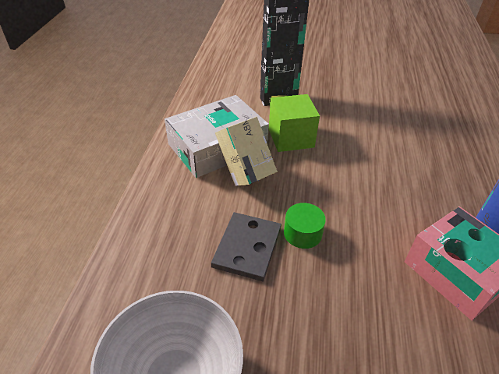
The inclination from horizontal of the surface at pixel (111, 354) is 55°.
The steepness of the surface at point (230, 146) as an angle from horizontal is 89°.
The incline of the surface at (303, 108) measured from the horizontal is 0°.
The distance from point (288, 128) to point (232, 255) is 22.6 centimetres.
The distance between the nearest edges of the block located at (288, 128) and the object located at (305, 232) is 14.0 centimetres.
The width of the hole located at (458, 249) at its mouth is 3.0 centimetres.
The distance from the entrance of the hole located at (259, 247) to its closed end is 0.6 centimetres.
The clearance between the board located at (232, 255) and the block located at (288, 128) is 14.9 centimetres.
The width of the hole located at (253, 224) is 1.4 centimetres.
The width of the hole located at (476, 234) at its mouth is 1.8 centimetres.
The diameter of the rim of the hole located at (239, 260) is 1.4 centimetres.
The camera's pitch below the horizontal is 45°.
